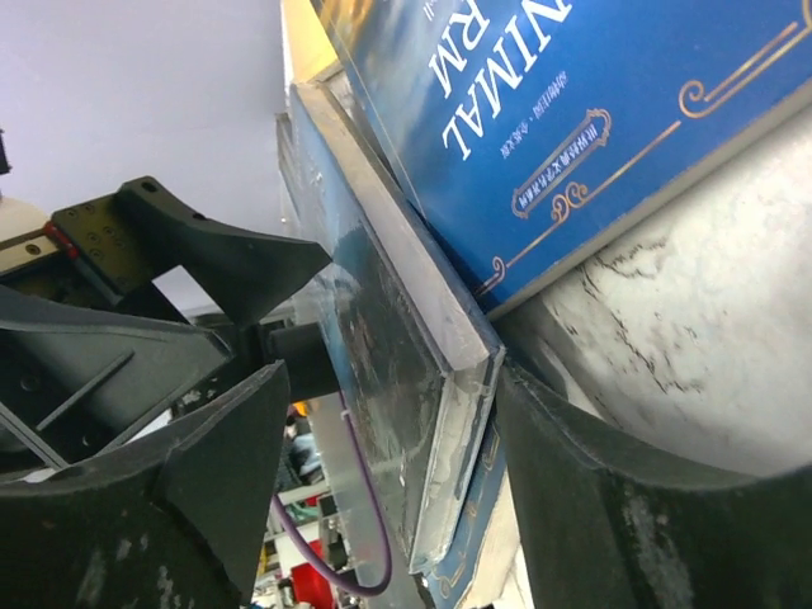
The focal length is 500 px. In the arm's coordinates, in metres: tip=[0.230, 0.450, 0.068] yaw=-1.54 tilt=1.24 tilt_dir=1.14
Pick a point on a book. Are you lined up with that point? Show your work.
Book: at (537, 123)
Spot straight below the gripper: (421, 366)
Error right in the image ≈ 0.013 m
Error up in the image ≈ 0.070 m
Image right, in the arm's axes = (cos(yaw), sin(yaw)) = (cos(-1.54), sin(-1.54)) = (0.031, -1.000)
Image up, in the arm's axes = (-sin(yaw), cos(yaw)) = (1.000, 0.031)
Move = error right × image right + error up × image up = 0.013 × (0.031, -1.000) + 0.070 × (1.000, 0.031) = (0.070, -0.011) m
New position = tip + move = (0.230, 0.450) + (0.070, -0.011) = (0.300, 0.439) m
Length of the move = √(0.070² + (-0.011)²) = 0.071 m
Lined up (within 0.02 m)? 0.071 ≥ 0.02, so no
